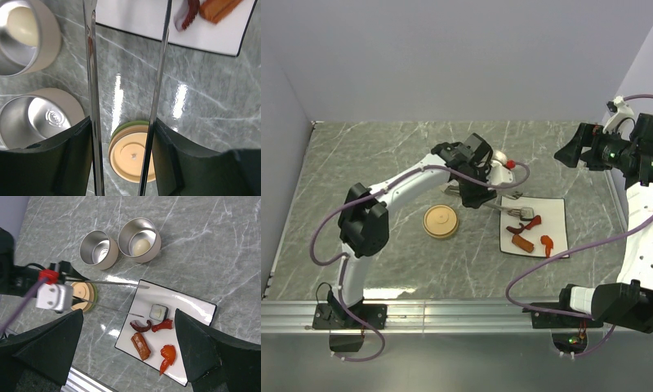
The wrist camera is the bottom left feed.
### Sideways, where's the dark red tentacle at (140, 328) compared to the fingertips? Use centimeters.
Close to 2.5 cm to the right.

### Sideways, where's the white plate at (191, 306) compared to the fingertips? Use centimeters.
Close to 15.3 cm to the right.

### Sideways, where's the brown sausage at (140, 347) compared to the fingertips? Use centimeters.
Close to 2.5 cm to the right.

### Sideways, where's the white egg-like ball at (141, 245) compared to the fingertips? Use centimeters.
Close to 2.6 cm to the right.

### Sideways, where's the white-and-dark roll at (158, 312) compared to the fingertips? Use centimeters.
Close to 7.1 cm to the right.

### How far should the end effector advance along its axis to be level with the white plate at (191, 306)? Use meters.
I'd say 0.154 m.

